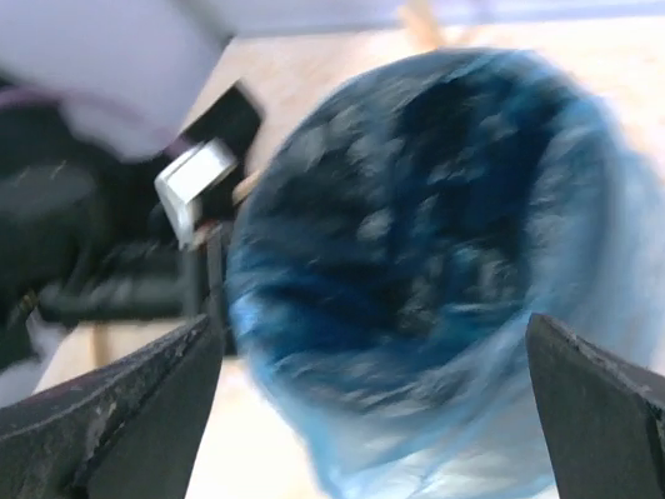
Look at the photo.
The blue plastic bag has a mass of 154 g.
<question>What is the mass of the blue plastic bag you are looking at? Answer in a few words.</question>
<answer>154 g</answer>
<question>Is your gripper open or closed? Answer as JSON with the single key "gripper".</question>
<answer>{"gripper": "open"}</answer>
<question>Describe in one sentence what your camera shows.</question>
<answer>A blurry view between two dark gripper fingers shows an open, see-through blue plastic bag on a pale surface, with a dark object that has a small white part to its left.</answer>
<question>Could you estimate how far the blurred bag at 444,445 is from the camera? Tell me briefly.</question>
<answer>Estimated at 23.6 centimetres.</answer>
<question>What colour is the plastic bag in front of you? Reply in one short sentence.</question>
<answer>The plastic bag is blue.</answer>
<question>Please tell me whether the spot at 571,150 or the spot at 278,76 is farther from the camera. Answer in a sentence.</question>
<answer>The spot at 278,76 is deeper.</answer>
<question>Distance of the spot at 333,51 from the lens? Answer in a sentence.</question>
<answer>It's about 80.6 centimetres away.</answer>
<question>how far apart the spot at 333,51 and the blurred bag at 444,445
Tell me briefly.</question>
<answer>Close to 68.7 centimetres.</answer>
